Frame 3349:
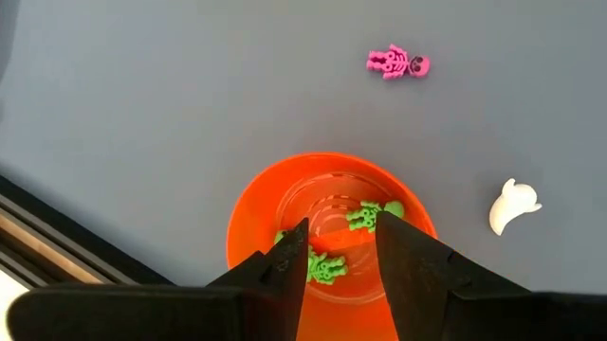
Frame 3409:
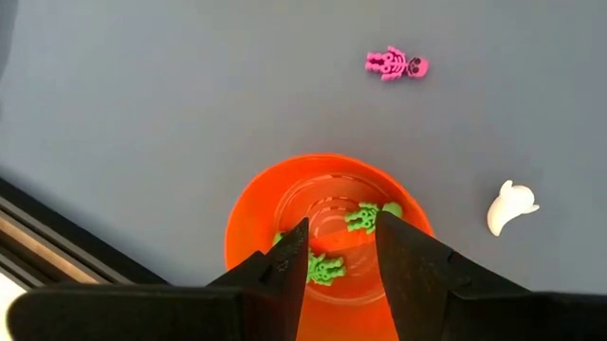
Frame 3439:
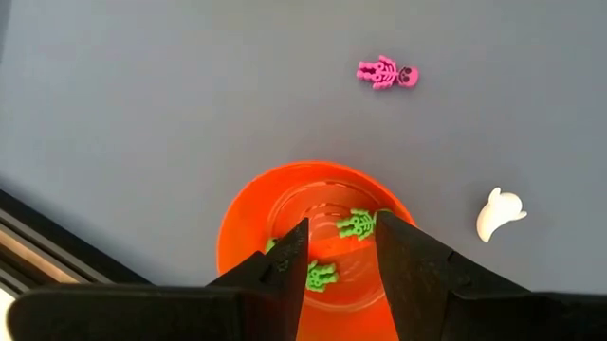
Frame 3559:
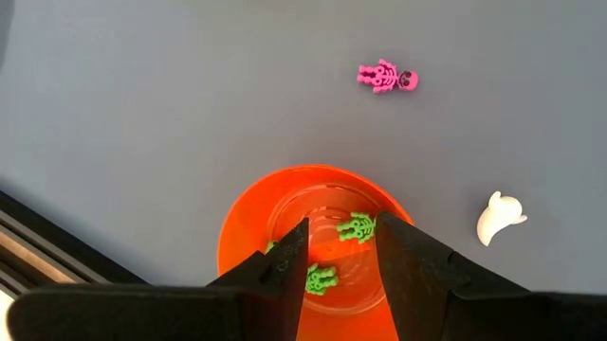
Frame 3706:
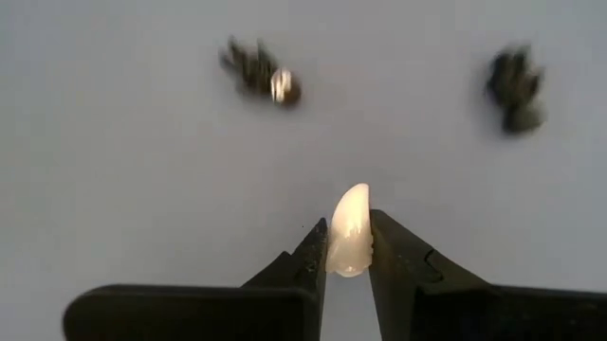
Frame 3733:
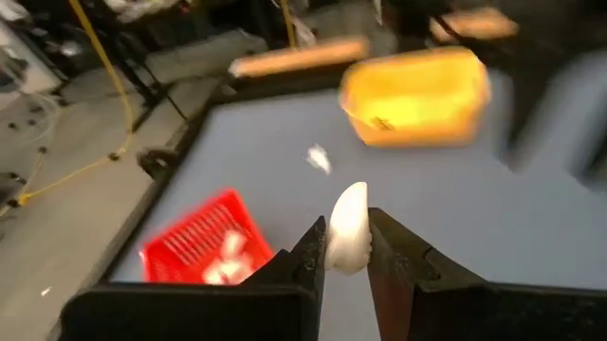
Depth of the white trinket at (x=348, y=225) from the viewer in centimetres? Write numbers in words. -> Ten centimetres
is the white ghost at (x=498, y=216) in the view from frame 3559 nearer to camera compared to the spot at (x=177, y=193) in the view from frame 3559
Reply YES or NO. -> YES
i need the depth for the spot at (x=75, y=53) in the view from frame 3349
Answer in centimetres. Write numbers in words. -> Twenty-five centimetres
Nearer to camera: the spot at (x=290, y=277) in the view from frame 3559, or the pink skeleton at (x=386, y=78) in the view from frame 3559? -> The spot at (x=290, y=277) in the view from frame 3559
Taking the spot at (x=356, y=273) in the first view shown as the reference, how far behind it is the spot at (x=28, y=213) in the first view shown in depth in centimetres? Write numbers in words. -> Six centimetres
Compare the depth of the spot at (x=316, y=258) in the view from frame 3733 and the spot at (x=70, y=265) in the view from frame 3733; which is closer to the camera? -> The spot at (x=316, y=258) in the view from frame 3733
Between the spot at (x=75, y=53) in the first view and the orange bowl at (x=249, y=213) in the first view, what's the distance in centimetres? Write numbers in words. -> Twenty-one centimetres
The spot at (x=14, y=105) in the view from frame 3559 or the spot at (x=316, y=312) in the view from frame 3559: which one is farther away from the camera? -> The spot at (x=14, y=105) in the view from frame 3559
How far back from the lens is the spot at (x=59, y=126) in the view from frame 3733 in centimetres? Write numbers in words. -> Three hundred eleven centimetres
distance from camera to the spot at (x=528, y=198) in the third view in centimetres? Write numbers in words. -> Seventeen centimetres
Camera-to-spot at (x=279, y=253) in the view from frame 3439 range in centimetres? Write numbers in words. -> Seven centimetres
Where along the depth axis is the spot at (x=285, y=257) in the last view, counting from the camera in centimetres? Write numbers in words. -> Seven centimetres
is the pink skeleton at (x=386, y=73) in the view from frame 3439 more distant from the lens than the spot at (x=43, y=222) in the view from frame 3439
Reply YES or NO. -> NO
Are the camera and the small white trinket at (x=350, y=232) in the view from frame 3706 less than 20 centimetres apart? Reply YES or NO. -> YES
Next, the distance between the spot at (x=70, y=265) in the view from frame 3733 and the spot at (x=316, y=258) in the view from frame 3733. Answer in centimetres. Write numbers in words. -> Two hundred eight centimetres
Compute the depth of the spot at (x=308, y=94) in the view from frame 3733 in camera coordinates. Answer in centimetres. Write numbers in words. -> Fifty-one centimetres
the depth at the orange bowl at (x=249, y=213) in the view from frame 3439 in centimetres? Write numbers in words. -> Nineteen centimetres
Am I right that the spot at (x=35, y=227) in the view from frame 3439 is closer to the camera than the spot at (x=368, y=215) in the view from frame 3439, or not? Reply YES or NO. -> NO
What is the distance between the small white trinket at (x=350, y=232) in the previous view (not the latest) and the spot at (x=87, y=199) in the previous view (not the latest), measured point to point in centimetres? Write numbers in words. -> Eleven centimetres
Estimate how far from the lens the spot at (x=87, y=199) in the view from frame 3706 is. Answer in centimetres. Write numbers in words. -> Twelve centimetres
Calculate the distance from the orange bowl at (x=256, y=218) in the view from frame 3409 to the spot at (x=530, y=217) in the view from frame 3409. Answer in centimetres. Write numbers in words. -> Sixteen centimetres
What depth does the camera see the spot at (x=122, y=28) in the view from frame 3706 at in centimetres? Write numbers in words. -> Thirteen centimetres
